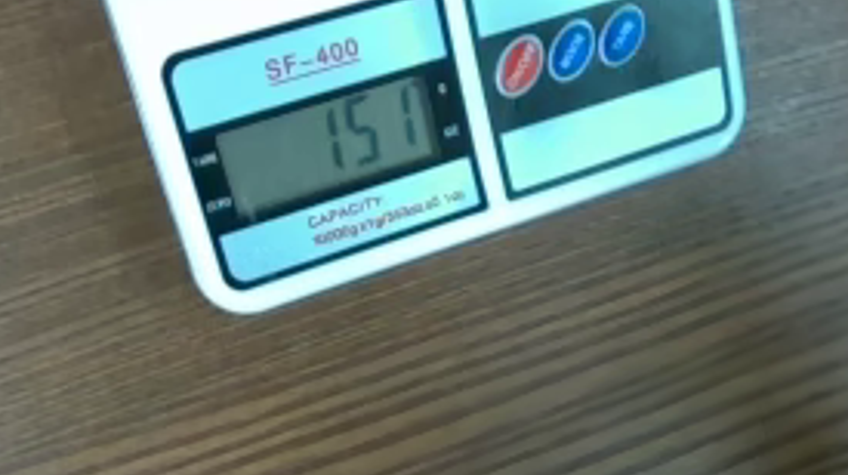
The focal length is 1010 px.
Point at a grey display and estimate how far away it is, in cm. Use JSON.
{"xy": [334, 143], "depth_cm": 23.3}
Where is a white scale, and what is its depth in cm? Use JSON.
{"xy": [436, 72], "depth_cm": 23.7}
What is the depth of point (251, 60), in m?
0.223
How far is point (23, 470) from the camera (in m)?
0.240
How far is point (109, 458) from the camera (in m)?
0.246
